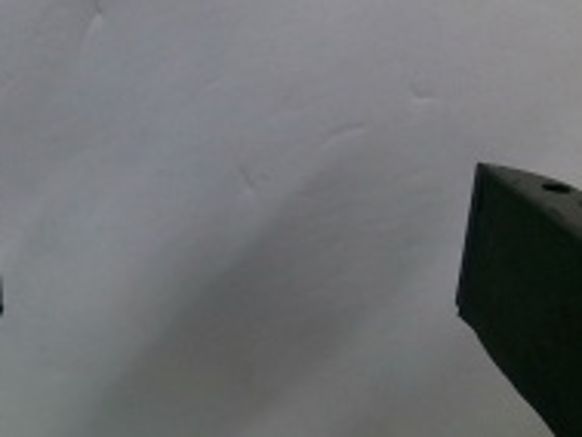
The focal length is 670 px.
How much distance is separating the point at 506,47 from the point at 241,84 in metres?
0.041

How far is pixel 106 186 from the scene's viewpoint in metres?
0.112

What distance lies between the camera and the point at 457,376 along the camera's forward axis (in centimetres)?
12.5

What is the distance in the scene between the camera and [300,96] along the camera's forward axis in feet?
0.359

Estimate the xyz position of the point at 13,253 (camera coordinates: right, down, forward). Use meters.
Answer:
(-0.050, 0.007, 0.114)

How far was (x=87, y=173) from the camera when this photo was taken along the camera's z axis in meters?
0.111

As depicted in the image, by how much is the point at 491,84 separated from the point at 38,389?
9.5cm

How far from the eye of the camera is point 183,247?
0.380 ft

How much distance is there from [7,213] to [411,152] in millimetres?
70

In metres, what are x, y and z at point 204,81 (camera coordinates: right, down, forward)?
(-0.014, -0.022, 0.108)

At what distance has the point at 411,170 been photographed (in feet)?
0.374

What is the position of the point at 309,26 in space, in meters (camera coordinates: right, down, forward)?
(0.003, -0.031, 0.106)

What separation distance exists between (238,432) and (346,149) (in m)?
0.056

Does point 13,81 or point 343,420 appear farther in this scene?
point 343,420

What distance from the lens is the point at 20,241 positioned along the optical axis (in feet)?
0.373

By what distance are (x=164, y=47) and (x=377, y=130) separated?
37 mm

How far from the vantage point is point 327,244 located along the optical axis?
117mm

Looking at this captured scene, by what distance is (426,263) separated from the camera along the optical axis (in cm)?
11.9

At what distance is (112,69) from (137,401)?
61 millimetres
